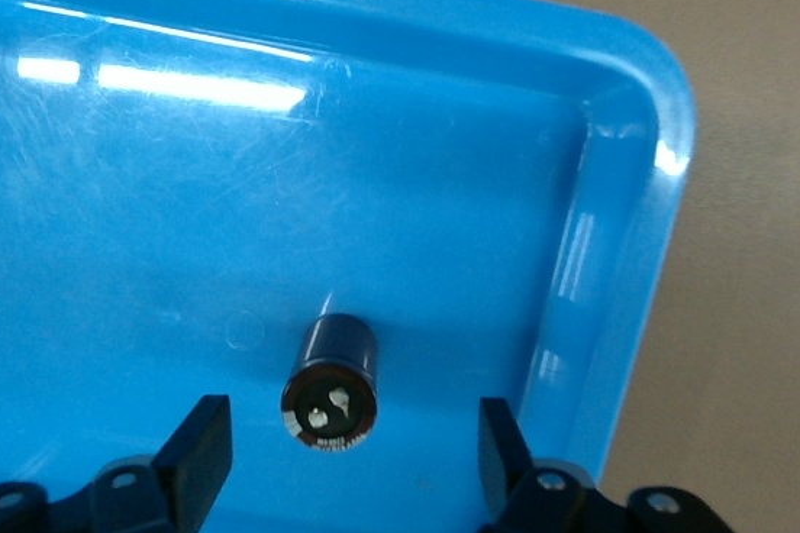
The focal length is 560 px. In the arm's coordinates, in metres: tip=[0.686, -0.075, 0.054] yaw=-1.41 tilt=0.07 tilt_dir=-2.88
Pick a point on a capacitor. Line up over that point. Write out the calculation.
Capacitor: at (331, 383)
Spot straight below the gripper: (355, 422)
Gap right in the image ≈ -0.007 m
Gap up in the image ≈ 0.013 m
Image right, in the arm's axes = (cos(yaw), sin(yaw)) = (cos(-1.41), sin(-1.41)) = (0.160, -0.987)
Image up, in the arm's axes = (-sin(yaw), cos(yaw)) = (0.987, 0.160)
Move = gap right × image right + gap up × image up = -0.007 × (0.160, -0.987) + 0.013 × (0.987, 0.160) = (0.012, 0.009) m
Goal = tip + move = (0.686, -0.075) + (0.012, 0.009) = (0.698, -0.066) m
Length of the move = √(0.012² + 0.009²) = 0.015 m
Lined up before moving (within 0.02 m)? 0.015 < 0.02, so yes
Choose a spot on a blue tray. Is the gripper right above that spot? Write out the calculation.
Blue tray: at (136, 235)
Spot straight below the gripper: (355, 422)
Gap right in the image ≈ -0.083 m
Gap up in the image ≈ 0.053 m
Image right, in the arm's axes = (cos(yaw), sin(yaw)) = (cos(-1.41), sin(-1.41)) = (0.160, -0.987)
Image up, in the arm's axes = (-sin(yaw), cos(yaw)) = (0.987, 0.160)
Move = gap right × image right + gap up × image up = -0.083 × (0.160, -0.987) + 0.053 × (0.987, 0.160) = (0.039, 0.090) m
Goal = tip + move = (0.686, -0.075) + (0.039, 0.090) = (0.725, 0.015) m
Length of the move = √(0.039² + 0.090²) = 0.098 m
Lined up (within 0.02 m)? 0.098 ≥ 0.02, so no
